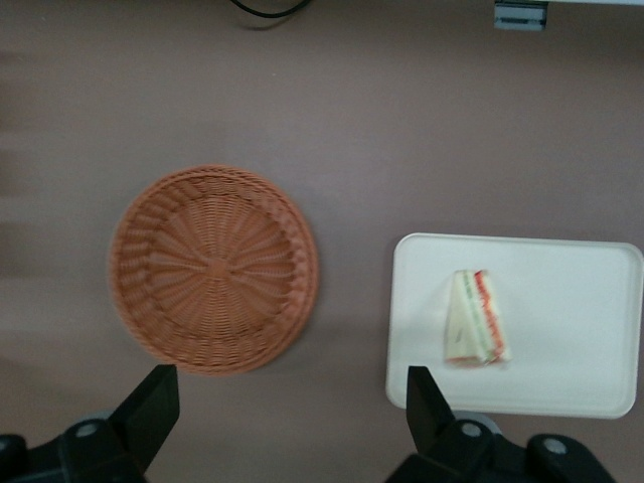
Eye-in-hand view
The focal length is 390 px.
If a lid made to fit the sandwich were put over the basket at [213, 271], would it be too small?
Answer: yes
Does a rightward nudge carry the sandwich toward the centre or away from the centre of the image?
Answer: away from the centre
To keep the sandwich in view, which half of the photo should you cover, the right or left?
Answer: left
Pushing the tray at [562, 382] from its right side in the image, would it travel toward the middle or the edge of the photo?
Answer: the middle
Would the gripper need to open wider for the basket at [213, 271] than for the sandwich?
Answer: yes
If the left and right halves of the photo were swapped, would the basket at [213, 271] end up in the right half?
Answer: yes
